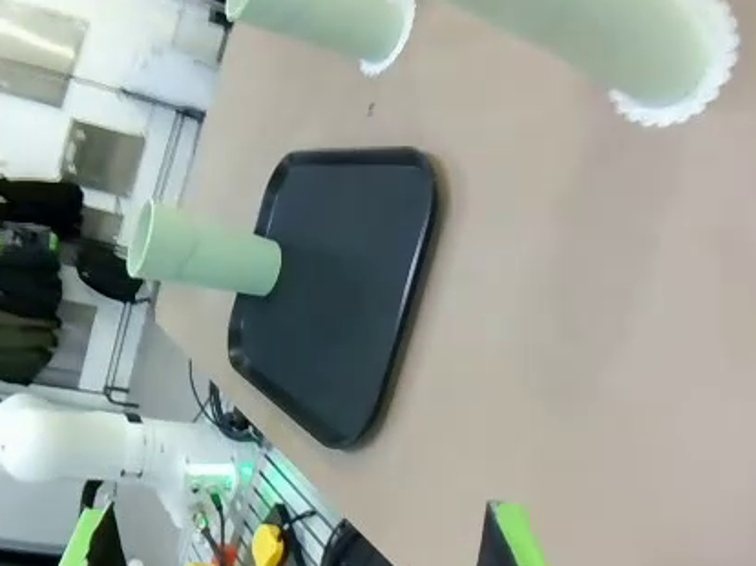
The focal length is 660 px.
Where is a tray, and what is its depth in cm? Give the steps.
Location: (347, 214)
Edge pixels: (291, 417), (368, 150)
Span in the image = sqrt((368 - 291)^2 + (417 - 150)^2) = 278 px
True span ≈ 26.3 cm
Distance from the camera = focal length * true span / span in the image = 660 * 26.3 / 278 = 62.4 cm
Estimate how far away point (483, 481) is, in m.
0.413
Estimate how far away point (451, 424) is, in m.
0.451
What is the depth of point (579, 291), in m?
0.371
